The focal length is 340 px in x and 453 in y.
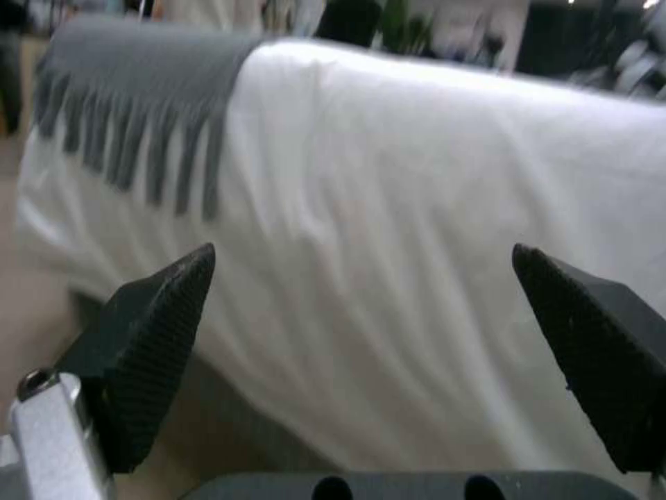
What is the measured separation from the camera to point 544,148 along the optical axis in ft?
0.75

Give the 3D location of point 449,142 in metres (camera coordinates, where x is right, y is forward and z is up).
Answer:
(0.086, 0.254, 0.060)

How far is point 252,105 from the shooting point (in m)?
0.34

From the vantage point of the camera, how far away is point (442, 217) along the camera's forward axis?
0.25 m

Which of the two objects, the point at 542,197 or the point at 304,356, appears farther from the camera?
the point at 304,356

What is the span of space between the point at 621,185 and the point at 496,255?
7.9cm

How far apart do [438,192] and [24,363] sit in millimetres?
833

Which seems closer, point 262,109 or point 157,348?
point 157,348

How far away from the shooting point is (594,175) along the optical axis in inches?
8.56

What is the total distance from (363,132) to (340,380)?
161 mm

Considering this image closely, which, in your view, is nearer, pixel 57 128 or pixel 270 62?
pixel 270 62

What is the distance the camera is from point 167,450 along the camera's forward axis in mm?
590

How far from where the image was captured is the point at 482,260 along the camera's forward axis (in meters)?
0.24

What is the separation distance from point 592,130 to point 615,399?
0.636 feet

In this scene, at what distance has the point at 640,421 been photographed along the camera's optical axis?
0.07 metres

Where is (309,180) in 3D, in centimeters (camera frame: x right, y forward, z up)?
(-2.3, 30.6, 4.7)

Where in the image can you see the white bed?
[415,207]

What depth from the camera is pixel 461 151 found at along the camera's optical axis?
25.0 cm
